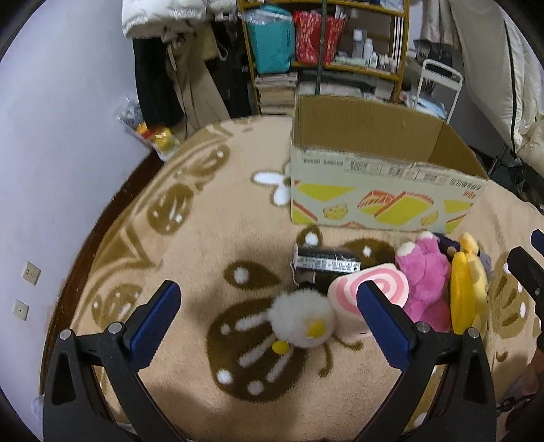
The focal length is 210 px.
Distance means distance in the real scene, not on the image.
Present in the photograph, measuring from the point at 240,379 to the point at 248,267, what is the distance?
12.7 centimetres

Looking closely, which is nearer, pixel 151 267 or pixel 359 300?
pixel 359 300

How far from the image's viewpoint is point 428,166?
14.8cm

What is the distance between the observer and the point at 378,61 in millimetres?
650

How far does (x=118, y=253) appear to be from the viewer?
0.276 meters

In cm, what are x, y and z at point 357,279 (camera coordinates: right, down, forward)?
(8.1, 5.3, 17.3)

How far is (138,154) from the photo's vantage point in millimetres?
973

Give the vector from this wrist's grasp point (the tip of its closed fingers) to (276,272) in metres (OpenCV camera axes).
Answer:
(0.008, 0.021, 0.096)

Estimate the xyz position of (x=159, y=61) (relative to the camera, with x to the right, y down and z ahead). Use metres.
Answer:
(-0.450, -0.663, 0.587)

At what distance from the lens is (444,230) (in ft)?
0.706

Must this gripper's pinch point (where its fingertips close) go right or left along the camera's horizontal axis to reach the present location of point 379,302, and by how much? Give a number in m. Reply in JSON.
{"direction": "right", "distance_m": 0.051}

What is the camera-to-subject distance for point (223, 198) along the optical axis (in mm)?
299

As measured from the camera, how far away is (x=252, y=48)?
0.676m

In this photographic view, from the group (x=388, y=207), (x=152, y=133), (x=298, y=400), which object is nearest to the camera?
(x=298, y=400)

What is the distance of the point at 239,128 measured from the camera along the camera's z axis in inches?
16.81

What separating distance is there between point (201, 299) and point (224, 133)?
355mm

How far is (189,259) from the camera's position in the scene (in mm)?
249

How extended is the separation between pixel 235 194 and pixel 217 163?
89 mm

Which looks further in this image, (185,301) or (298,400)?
(185,301)

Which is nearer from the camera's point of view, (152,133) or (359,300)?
(359,300)

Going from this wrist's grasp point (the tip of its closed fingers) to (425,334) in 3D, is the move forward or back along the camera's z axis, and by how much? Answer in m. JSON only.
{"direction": "back", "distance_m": 0.076}

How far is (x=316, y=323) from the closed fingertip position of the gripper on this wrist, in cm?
6.8

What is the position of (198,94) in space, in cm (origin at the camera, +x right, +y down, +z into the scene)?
(-33.0, -60.1, 81.6)

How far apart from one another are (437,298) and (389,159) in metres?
0.142

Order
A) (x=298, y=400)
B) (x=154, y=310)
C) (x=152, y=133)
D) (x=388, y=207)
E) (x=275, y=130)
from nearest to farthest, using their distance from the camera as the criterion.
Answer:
(x=154, y=310) → (x=298, y=400) → (x=388, y=207) → (x=275, y=130) → (x=152, y=133)

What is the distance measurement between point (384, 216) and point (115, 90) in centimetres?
116.5

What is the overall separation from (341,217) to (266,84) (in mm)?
853
